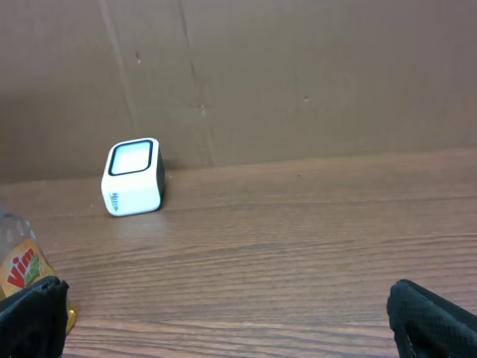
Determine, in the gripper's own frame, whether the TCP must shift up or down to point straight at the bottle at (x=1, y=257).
Down.
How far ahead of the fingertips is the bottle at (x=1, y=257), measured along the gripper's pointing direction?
14.2 centimeters.
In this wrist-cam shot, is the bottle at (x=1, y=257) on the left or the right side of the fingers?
Left.
